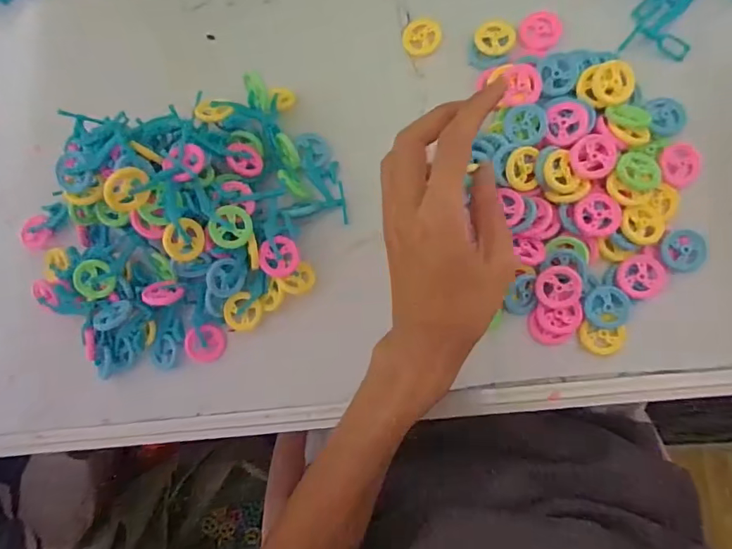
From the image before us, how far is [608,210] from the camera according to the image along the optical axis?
1.104 ft

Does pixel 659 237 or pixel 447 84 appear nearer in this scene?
pixel 659 237

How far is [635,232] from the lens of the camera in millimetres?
338

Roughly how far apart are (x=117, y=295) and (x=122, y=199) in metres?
0.099

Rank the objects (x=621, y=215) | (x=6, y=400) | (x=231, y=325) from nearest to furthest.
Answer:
(x=621, y=215)
(x=231, y=325)
(x=6, y=400)

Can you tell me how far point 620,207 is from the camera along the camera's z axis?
1.106 ft

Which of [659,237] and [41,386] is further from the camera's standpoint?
[41,386]

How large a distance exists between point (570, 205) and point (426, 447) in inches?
7.98

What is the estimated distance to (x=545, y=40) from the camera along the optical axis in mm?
363

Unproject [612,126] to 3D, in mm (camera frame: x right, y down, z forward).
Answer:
(169, -102, 341)

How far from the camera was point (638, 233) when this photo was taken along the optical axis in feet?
1.109

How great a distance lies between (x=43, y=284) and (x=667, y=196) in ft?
1.556

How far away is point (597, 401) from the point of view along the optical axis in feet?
1.139

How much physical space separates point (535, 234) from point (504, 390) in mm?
115

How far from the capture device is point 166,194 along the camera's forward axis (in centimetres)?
31.5

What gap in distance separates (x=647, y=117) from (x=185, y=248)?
33.2 cm

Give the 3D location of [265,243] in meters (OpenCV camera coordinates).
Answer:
(-0.074, -0.022, 0.347)

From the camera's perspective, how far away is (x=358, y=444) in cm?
29.0

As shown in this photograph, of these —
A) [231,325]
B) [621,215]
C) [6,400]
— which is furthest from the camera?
[6,400]

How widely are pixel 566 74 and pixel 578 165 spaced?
69 millimetres

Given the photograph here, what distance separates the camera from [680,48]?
0.354 metres

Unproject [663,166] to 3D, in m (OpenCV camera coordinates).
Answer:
(0.207, -0.075, 0.346)

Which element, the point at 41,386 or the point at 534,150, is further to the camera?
the point at 41,386
